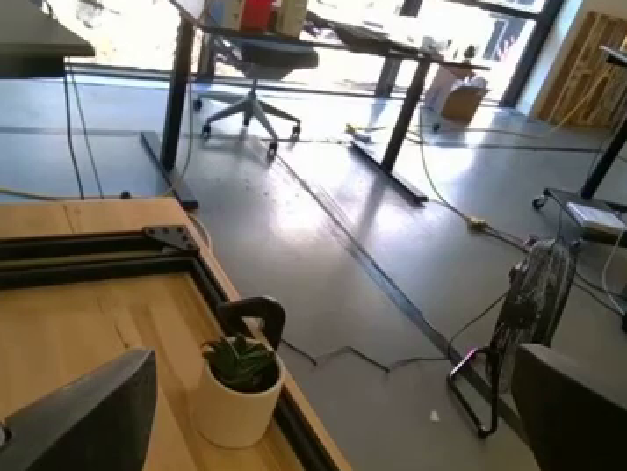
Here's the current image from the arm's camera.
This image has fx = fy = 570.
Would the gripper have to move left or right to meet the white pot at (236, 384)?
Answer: left
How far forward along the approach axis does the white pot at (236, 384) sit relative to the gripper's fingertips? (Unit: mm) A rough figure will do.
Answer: 345
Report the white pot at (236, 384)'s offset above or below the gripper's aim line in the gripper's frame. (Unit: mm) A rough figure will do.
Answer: 220 down
